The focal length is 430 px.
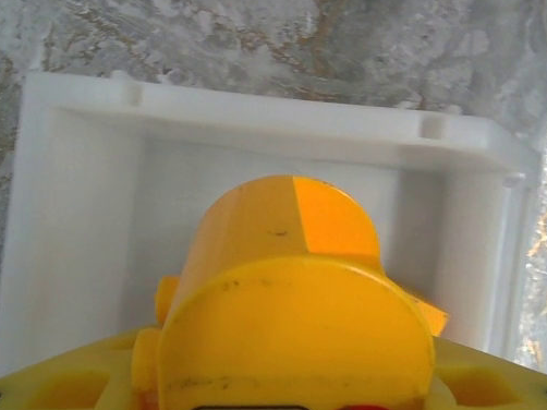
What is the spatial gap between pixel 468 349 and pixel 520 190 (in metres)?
0.099

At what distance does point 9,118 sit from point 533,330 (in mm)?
273

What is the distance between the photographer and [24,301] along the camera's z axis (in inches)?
5.14

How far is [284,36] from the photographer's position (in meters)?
0.199

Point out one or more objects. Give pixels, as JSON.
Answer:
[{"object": "round orange plastic ring", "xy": [291, 255]}]

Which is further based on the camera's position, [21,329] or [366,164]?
[366,164]

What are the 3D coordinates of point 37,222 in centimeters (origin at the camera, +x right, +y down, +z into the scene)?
(-7.3, 0.6, 13.0)

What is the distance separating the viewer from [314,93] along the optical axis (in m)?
0.200

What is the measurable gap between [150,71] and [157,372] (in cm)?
17.3

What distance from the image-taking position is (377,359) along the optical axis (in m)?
0.061

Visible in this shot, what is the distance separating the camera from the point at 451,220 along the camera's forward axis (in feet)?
0.613

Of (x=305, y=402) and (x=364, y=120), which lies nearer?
(x=305, y=402)

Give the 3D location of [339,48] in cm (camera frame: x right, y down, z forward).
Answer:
(3.1, -7.3, 19.8)

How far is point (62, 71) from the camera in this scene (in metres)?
0.207

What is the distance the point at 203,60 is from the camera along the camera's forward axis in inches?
7.97

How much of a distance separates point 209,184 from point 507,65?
5.80 inches

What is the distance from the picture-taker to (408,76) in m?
0.197
